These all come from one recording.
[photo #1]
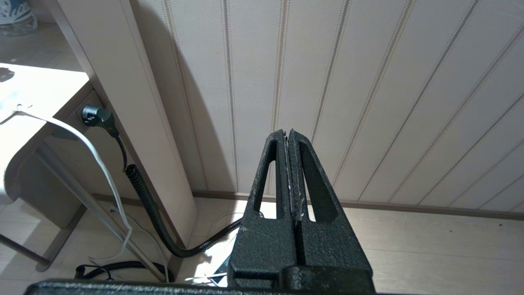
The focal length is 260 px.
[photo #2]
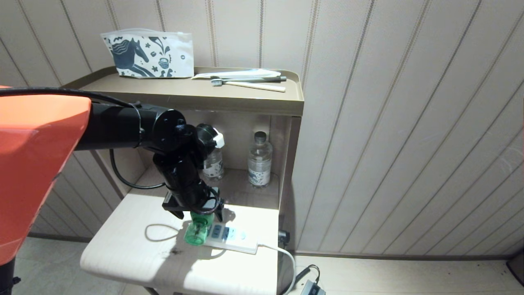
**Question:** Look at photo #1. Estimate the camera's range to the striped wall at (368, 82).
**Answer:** 25.0 in

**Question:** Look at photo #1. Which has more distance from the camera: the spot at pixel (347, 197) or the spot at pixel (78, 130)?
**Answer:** the spot at pixel (347, 197)

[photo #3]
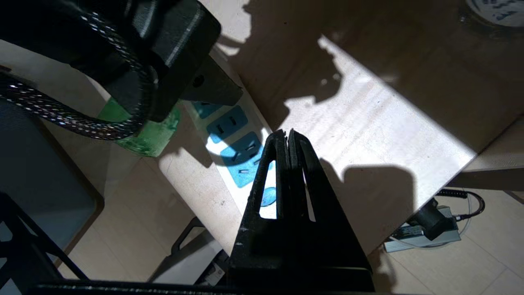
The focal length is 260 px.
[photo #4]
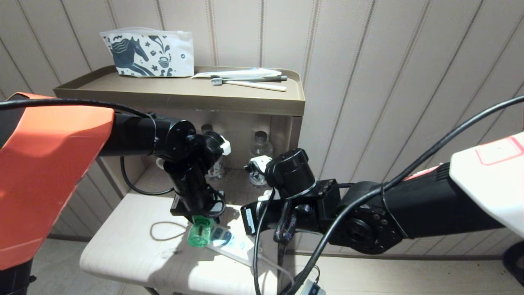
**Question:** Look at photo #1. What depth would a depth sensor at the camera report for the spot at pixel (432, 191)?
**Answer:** 38.1 in

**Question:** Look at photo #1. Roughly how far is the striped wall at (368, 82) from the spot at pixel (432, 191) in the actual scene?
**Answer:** 23.6 in

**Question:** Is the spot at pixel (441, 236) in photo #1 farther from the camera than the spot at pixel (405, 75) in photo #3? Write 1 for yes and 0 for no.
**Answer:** 1

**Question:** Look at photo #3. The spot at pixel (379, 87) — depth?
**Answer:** 8.5 in

